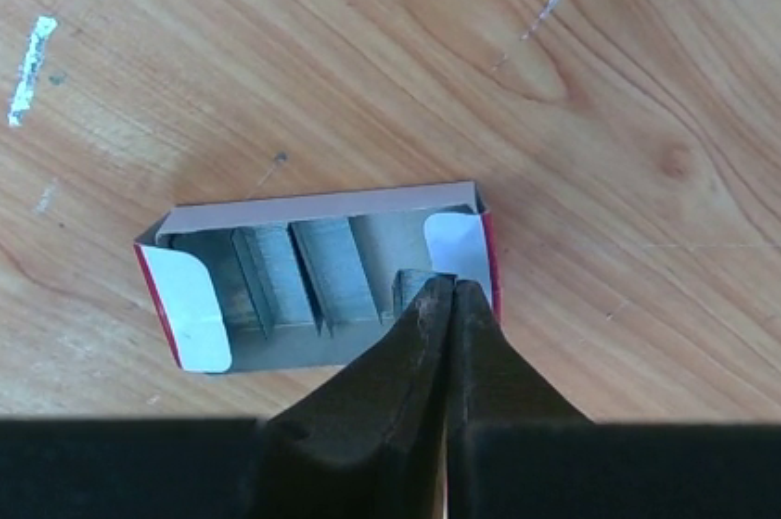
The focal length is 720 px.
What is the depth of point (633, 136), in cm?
16.0
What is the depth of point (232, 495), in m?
0.032
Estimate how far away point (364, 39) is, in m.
0.144
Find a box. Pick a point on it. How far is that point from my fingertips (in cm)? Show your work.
Where the fingertips would meet: at (453, 295), depth ≈ 14.9 cm
Box: at (294, 280), depth ≈ 16.4 cm
Forward = object depth − fingertip depth = 16.4 − 14.9 = 1.5 cm
Right of the fingertips ≈ -3.7 cm
Down from the fingertips ≈ -0.1 cm
Total distance = √(forward² + right² + down²) = √(1.5² + (-3.7)² + (-0.1)²) = 4.0 cm
